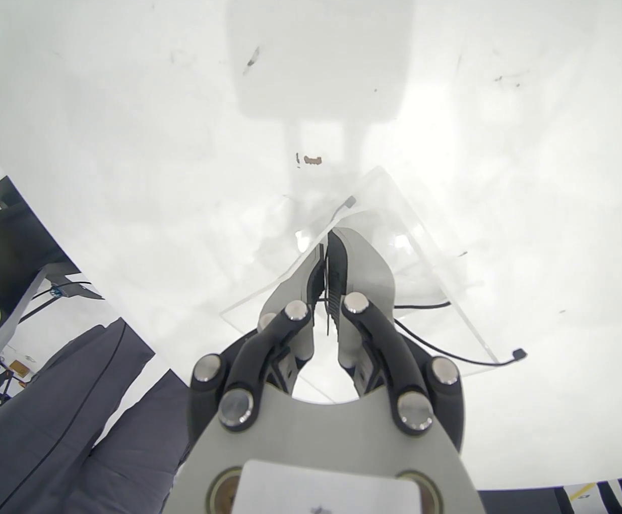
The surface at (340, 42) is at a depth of 7.7 cm.
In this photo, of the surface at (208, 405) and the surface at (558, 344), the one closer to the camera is the surface at (208, 405).
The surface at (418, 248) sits 11.9 cm from the camera.
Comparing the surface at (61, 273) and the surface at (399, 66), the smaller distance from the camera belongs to the surface at (399, 66).
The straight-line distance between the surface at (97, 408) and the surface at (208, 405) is 75.8 cm.
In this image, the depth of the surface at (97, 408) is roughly 55.5 cm.
